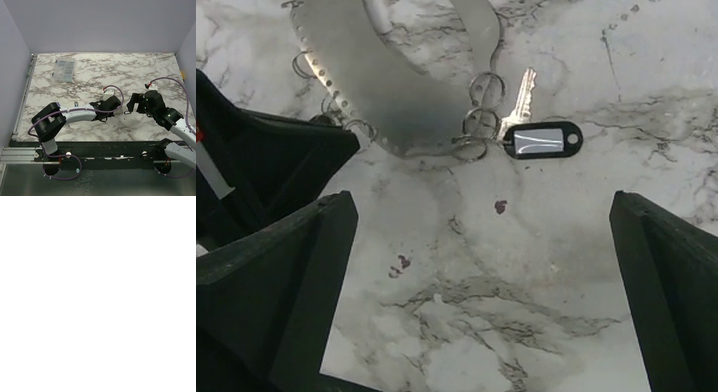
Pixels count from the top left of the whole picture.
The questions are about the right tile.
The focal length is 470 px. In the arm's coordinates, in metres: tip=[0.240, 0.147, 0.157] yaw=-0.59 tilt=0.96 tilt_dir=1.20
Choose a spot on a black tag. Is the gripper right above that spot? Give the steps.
Black tag: at (543, 140)
Where the gripper would land: (562, 187)
Offset right in the image ≈ -0.011 m
Offset up in the image ≈ 0.029 m
Image right, in the arm's axes = (cos(yaw), sin(yaw)) = (cos(-0.59), sin(-0.59)) = (0.831, -0.556)
Image up, in the arm's axes = (-sin(yaw), cos(yaw)) = (0.556, 0.831)
Move = offset right * image right + offset up * image up = -0.011 * (0.831, -0.556) + 0.029 * (0.556, 0.831) = (0.007, 0.030) m
Goal = tip + move = (0.240, 0.147) + (0.007, 0.030) = (0.247, 0.177) m
Length of the move = sqrt(0.007^2 + 0.030^2) = 0.031 m
Lined up (within 0.02 m)? 0.031 >= 0.02, so no
